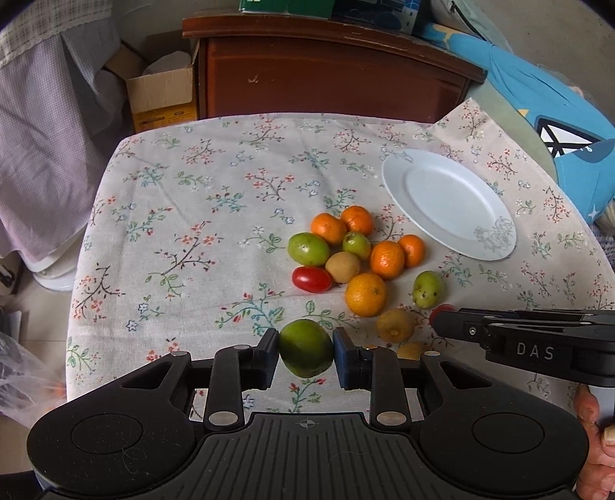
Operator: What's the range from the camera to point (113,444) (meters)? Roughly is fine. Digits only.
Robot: 0.04
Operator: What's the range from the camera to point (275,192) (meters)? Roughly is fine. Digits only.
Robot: 0.30
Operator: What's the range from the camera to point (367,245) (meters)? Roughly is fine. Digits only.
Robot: 0.24
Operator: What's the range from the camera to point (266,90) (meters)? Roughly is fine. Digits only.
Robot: 0.35
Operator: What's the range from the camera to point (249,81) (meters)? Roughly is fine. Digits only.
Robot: 0.33
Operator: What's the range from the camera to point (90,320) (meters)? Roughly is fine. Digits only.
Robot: 0.18
